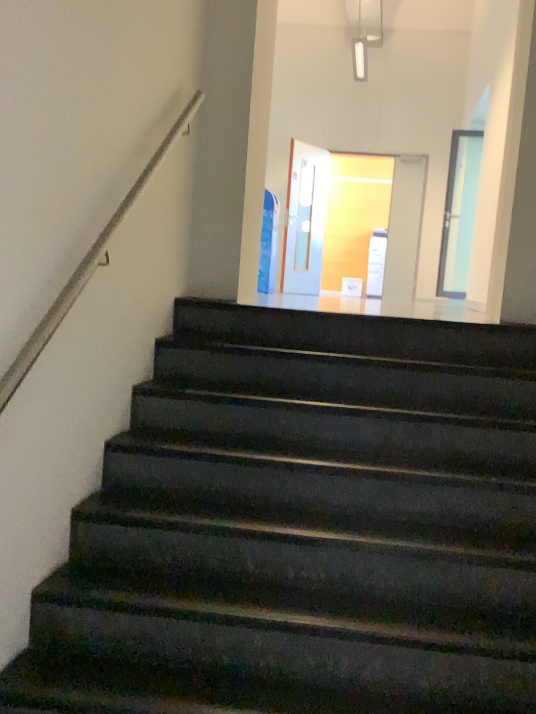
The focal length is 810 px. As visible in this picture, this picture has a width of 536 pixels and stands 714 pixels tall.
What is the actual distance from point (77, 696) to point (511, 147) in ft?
9.91

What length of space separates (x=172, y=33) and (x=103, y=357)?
1402 millimetres

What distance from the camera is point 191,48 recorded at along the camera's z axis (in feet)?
11.9

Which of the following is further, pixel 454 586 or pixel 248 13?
pixel 248 13

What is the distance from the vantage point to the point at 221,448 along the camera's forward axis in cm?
297

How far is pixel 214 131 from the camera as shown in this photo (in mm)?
3864

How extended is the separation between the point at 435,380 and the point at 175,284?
1.23 m

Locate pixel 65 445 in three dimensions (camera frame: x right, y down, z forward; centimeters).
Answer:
(-62, 27, 250)

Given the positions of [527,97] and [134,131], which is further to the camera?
[527,97]

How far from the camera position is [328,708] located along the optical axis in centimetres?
215

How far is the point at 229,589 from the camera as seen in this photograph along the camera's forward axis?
2.48 metres

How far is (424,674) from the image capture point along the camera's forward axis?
2.21 m

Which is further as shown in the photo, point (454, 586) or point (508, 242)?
point (508, 242)

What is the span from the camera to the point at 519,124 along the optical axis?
375cm

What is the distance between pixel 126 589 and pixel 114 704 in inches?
15.1

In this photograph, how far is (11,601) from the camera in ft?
7.25

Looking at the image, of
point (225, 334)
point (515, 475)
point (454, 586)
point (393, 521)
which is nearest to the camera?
point (454, 586)

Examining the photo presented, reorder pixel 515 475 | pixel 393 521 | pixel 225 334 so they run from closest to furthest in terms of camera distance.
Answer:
pixel 393 521 → pixel 515 475 → pixel 225 334

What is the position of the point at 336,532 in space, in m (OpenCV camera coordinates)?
(0.22, 0.57, 2.59)

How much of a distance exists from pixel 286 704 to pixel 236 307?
1.91 m

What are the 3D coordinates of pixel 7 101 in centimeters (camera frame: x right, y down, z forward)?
(-61, -60, 193)

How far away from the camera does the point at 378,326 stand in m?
3.49

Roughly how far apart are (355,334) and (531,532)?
1197 mm
